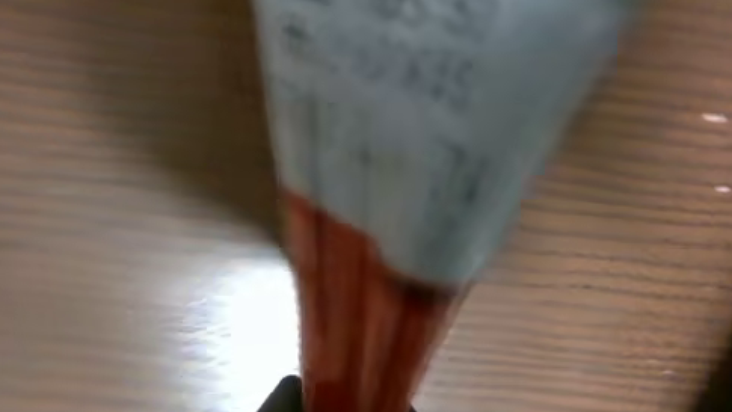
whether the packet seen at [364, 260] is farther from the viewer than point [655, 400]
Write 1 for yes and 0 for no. 0
